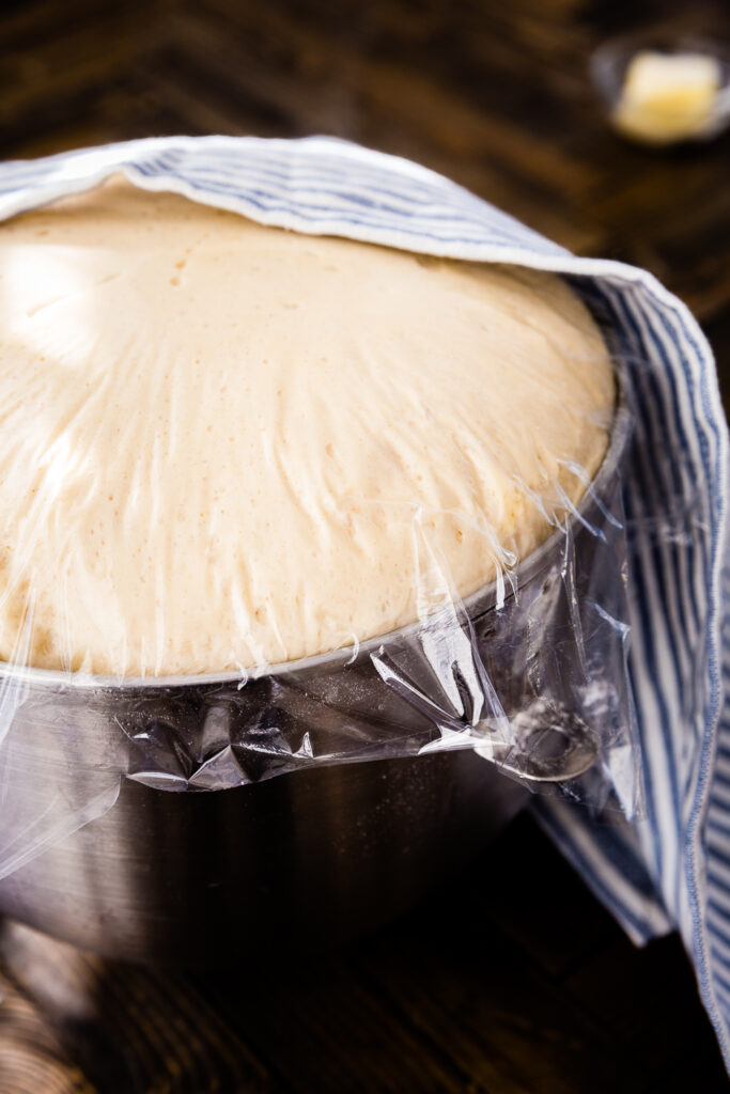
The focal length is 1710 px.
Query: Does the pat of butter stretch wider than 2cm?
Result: yes
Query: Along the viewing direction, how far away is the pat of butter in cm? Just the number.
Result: 70.1
